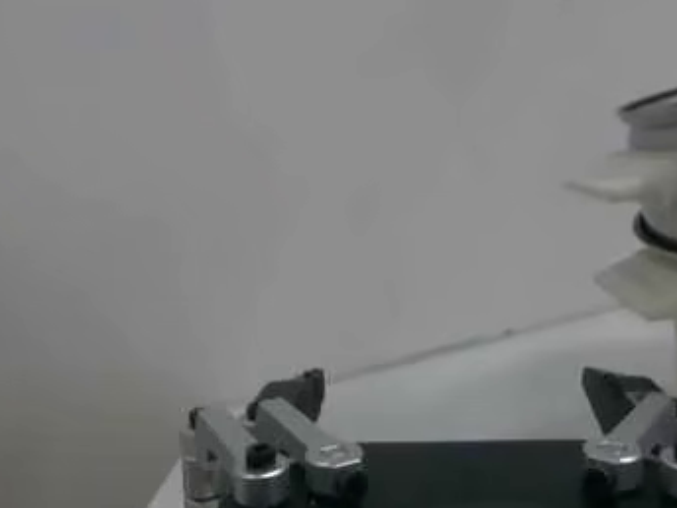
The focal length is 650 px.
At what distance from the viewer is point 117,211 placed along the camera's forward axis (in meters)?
0.694

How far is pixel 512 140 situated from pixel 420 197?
0.111 metres

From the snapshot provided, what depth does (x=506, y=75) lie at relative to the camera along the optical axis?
63.0 centimetres

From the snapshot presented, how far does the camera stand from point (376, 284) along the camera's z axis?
68.5 cm

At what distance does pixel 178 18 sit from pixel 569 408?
1.669ft

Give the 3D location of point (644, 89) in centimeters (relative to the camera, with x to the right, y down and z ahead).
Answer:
(31.0, -16.6, 62.0)

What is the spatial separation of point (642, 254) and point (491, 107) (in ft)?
1.131

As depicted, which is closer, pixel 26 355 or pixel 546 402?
pixel 546 402

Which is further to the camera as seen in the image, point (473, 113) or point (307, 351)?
point (307, 351)

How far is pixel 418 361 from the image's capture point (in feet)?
2.245

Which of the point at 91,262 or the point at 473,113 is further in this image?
the point at 91,262

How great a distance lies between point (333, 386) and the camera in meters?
0.691

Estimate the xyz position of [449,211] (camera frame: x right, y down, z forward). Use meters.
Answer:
(0.116, -0.044, 0.662)

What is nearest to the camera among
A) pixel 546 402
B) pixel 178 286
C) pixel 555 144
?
pixel 546 402

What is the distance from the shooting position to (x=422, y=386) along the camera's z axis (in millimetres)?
619

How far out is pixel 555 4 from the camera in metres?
0.612

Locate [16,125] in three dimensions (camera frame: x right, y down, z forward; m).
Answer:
(-0.318, -0.129, 0.683)

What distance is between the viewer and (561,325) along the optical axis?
66.0 cm

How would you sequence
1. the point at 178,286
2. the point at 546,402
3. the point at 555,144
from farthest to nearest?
the point at 178,286 → the point at 555,144 → the point at 546,402

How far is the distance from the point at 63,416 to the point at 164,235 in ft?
0.766

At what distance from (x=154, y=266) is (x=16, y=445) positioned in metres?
0.259

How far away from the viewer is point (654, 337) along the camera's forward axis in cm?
55.9

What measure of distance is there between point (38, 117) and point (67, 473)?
1.268 ft
